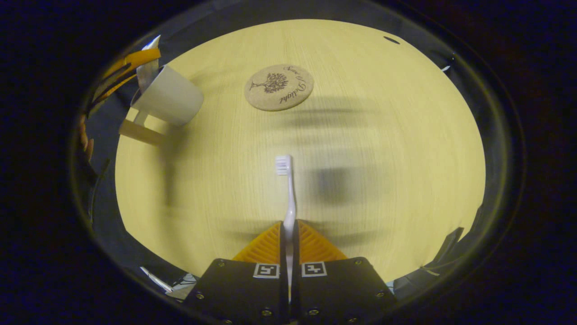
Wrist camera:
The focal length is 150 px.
how far away is the coaster near 279,87 from the camera in this shot
Answer in cm.
=> I'd say 16.3cm.
The desk near 383,149 is how far from the toothbrush near 291,213 in cm?
=> Around 13.0cm, point to point.
How do the point at 268,70 and the toothbrush near 291,213 compare, which is closer to the camera?
=> The toothbrush near 291,213 is closer.
What's the z-distance of the point at 264,99 from the camera in cm?
=> Depth: 16.4cm.
How much larger is the depth of the desk near 383,149 than that of the point at 226,267 in cm?
=> About 7.8cm further away.
What's the camera's distance to the point at 378,96 in cm?
=> Roughly 14.6cm.
Measure the straight-line distance from the point at 268,70 to the coaster near 279,87. Answer in cm.
=> roughly 4.9cm
How far apart are the point at 182,83 and the point at 378,96 in real space, point to point in cm?
=> Around 26.8cm, point to point.
